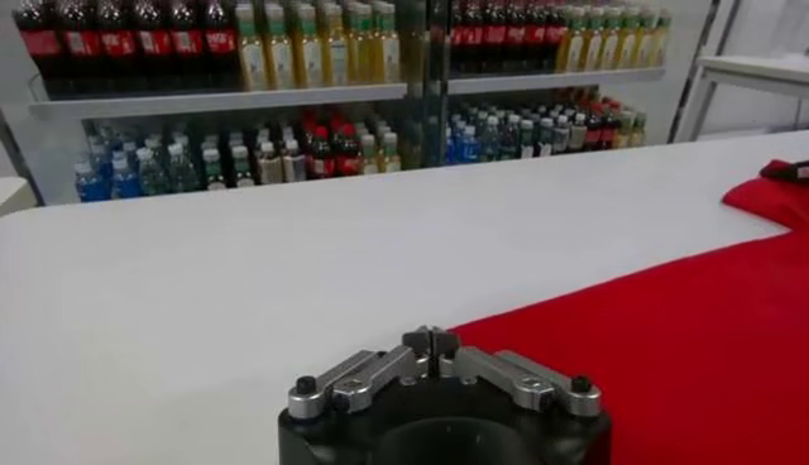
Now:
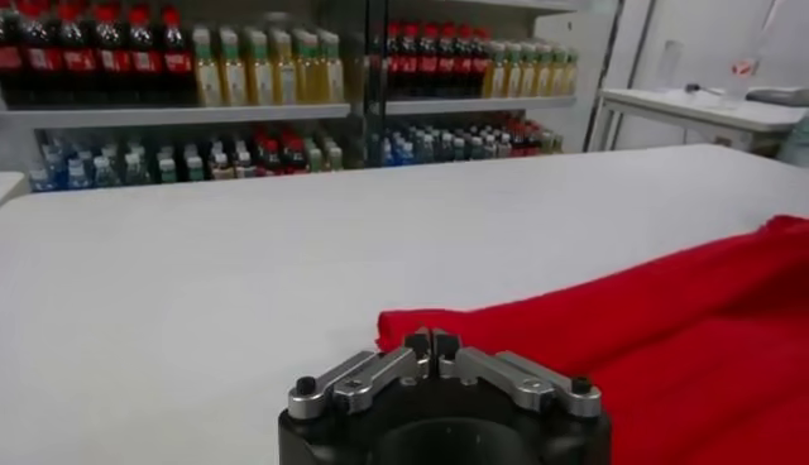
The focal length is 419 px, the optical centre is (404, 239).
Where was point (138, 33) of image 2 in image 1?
[178, 10]
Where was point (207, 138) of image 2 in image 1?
[253, 125]
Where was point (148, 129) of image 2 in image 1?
[192, 116]
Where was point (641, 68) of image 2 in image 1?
[735, 32]
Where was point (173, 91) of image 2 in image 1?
[216, 74]
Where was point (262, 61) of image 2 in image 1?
[310, 37]
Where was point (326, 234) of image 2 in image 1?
[413, 275]
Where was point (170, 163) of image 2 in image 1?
[214, 154]
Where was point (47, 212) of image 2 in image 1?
[36, 240]
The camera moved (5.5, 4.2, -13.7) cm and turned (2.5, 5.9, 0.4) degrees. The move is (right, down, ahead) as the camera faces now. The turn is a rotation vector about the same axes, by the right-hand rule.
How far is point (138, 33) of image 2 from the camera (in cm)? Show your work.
Match in image 1: (178, 10)
Lens distortion: small
With the camera's turn undone = (178, 10) rotated by (-2.5, -5.9, -0.4) degrees = (123, 21)
Shift in x = 123 − 138 = -15 px
Pixels from centre = 123 − 404 = -281 px
Depth = (focal length × move right − pixels from centre × move ahead) ÷ shift = (419 × 5.5 − (-281) × (-13.7)) ÷ (-15) = (2304.5 − 3849.7) ÷ (-15) = -1545.2 ÷ (-15) = 103.0 cm
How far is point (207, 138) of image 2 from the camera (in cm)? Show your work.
Match in image 1: (253, 125)
Lens distortion: small
With the camera's turn undone = (253, 125) rotated by (-2.5, -5.9, -0.4) degrees = (203, 141)
Shift in x = 203 − 207 = -4 px, too small to triangulate
Depth ≈ 140.4 cm
